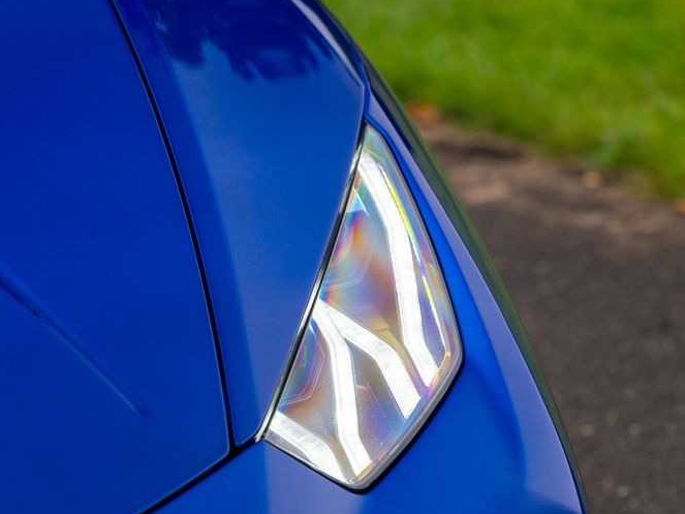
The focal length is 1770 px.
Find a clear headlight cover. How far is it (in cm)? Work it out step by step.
Position in the image: (369, 334)
Edges: (341, 483), (381, 139)
Span in the image = sqrt((381 - 341)^2 + (483 - 139)^2) = 346 px
Actual span: about 42.0 cm
Depth = focal length * actual span / span in the image = 1770 * 42.0 / 346 = 214.9 cm
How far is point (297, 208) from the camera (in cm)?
217.3
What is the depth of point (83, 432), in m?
1.973
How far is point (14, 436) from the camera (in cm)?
196.2
